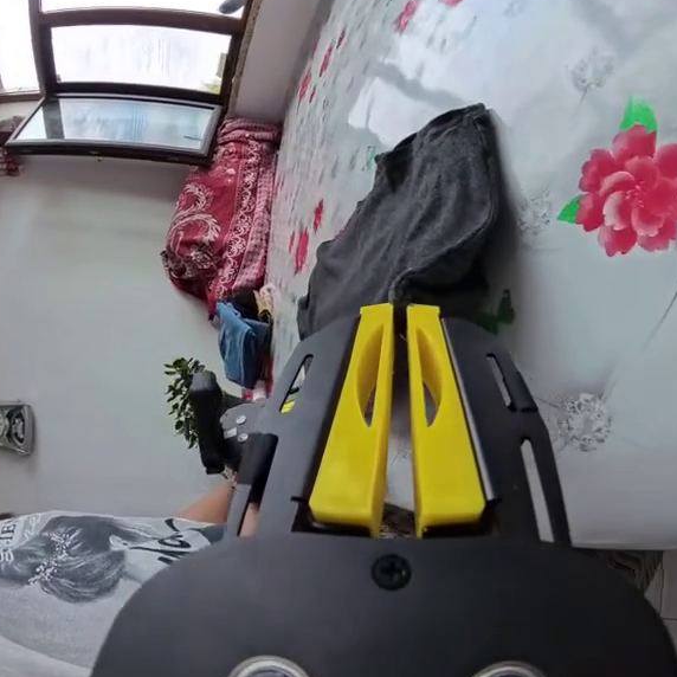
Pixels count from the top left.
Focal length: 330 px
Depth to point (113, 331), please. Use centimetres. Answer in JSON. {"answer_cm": 161.7}
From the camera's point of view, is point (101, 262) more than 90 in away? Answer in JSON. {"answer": false}
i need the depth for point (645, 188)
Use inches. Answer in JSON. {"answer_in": 4.0}
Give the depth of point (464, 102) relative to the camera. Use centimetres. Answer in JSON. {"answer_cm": 23.3}
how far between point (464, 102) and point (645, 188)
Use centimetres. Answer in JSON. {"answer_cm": 19.4}
